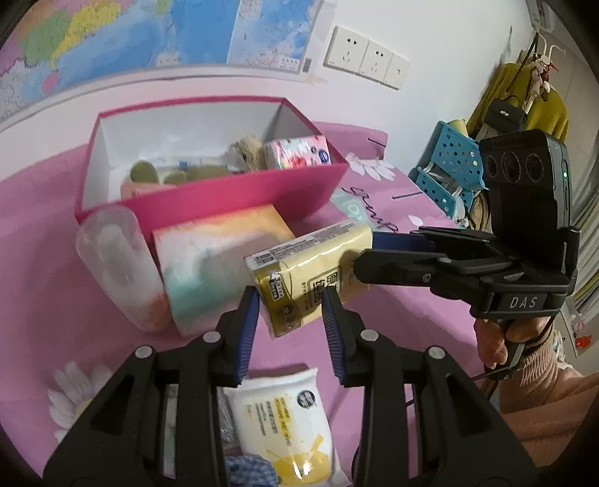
Operator: Tell me how far into the scene the point at [251, 370] sits, measured from the camera.
Robot: 16.9 cm
Operator: What margin of depth does the point at [425, 196] have over the point at [359, 360]?
Robot: 37.6 cm
Operator: Measure the point at [209, 235] to the point at [425, 196], straight line.
Robot: 45.8 cm
Operator: What is the distance between the camera and the point at [456, 319]?
Robot: 25.4 cm
Operator: Say the depth of the point at [411, 216].
Robot: 37.9 cm
Operator: Is the point at [236, 342] less than 20 cm from the camera? True or false?
Robot: true
Operator: From the camera, how far is the point at [209, 235]?
Robot: 18.3 cm
